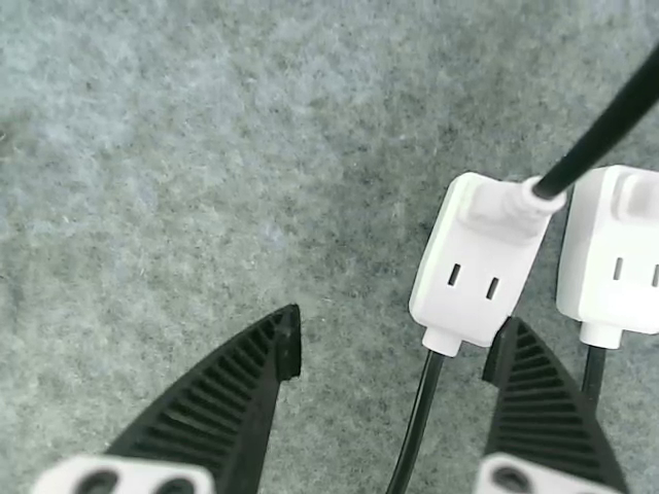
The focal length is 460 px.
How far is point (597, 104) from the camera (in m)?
0.159
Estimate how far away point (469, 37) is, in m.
0.158
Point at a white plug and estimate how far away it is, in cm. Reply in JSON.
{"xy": [608, 288], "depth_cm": 14.3}
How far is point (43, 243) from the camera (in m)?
0.161
